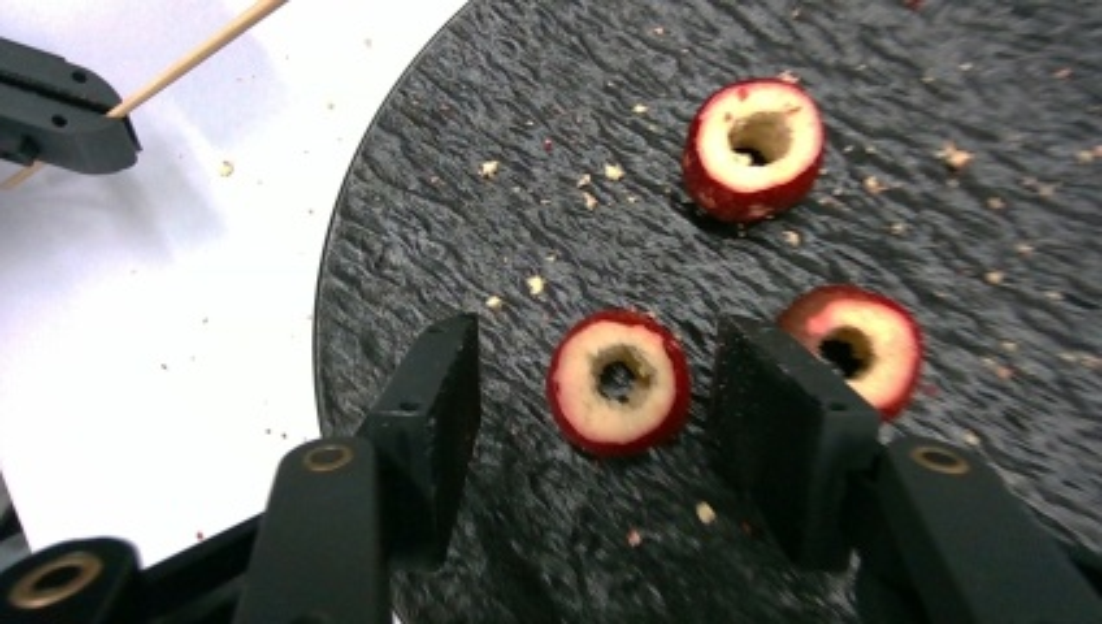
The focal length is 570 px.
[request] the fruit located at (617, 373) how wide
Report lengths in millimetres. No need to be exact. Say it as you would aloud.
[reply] twenty-nine millimetres
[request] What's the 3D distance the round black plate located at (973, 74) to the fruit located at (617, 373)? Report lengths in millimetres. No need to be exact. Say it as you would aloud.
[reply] one hundred five millimetres
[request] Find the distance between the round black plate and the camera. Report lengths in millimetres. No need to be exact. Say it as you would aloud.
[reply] one hundred twenty-six millimetres
